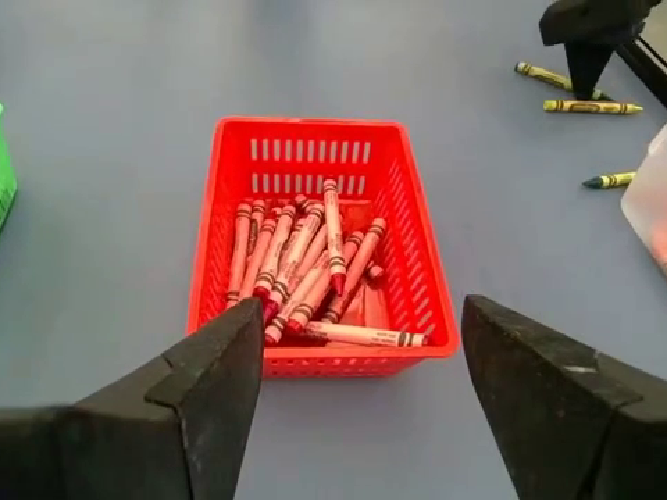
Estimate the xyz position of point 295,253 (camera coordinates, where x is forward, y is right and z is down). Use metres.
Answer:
(0.247, -0.021, 0.002)

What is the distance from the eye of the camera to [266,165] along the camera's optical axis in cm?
28.2

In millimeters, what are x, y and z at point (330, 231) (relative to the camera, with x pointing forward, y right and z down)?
(256, -2, -11)

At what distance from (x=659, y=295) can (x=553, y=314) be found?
0.254ft

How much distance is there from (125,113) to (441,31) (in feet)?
1.085

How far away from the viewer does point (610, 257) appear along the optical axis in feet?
0.998

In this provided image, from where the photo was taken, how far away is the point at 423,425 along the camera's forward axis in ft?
0.736

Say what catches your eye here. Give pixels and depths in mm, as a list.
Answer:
- red slotted tray [310, 250]: 253 mm

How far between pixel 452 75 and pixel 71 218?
0.345 metres

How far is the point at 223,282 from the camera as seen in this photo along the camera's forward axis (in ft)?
0.750

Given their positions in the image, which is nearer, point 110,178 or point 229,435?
point 229,435

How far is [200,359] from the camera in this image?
0.240 feet

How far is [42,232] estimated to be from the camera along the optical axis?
10.65 inches

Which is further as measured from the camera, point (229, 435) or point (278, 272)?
point (278, 272)

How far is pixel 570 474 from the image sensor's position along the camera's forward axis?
0.223 ft

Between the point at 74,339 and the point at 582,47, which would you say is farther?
the point at 582,47

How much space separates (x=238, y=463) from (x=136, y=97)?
35.0 centimetres

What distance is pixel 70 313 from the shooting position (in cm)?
24.0
